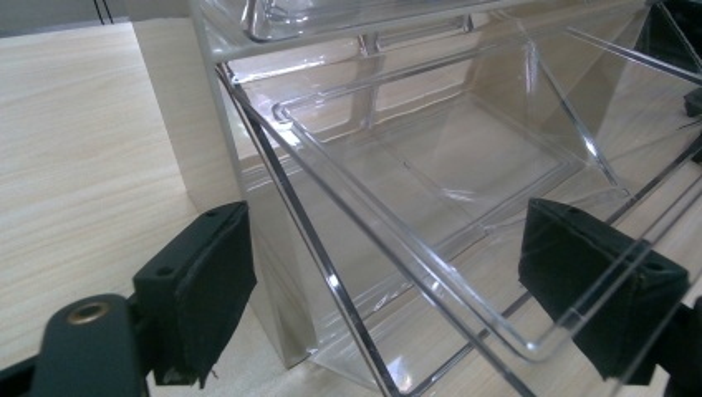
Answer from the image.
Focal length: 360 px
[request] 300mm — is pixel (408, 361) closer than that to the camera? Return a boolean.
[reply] true
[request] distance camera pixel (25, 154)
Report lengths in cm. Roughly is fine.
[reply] approx. 22cm
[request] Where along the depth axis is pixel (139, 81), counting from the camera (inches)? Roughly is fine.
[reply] approx. 11in
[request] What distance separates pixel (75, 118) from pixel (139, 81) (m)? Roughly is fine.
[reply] approx. 0.06m
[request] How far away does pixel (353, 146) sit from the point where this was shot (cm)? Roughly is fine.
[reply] approx. 25cm
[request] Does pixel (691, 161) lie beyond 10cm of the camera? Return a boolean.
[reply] true
